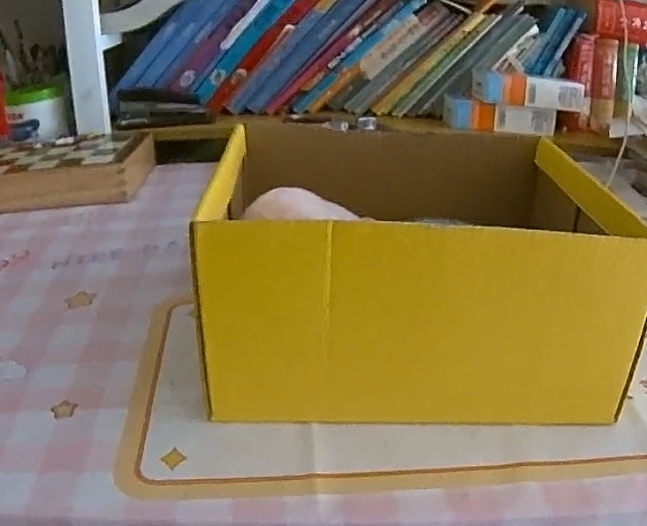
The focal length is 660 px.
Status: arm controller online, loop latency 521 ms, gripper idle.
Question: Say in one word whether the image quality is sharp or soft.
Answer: Soft

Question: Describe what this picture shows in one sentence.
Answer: A yellow cardboard container with a pale pink rounded object inside sits on a pink checkered tablecloth, with a wooden checkered board to the left and a row of books behind.

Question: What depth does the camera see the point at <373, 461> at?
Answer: 32.5 centimetres

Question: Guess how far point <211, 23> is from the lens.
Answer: 83.1 centimetres

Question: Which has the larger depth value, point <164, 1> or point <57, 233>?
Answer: point <164, 1>

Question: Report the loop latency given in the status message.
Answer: 521 ms

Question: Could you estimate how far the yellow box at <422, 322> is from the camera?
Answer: 32.4 centimetres

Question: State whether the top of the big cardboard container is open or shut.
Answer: Open at the top

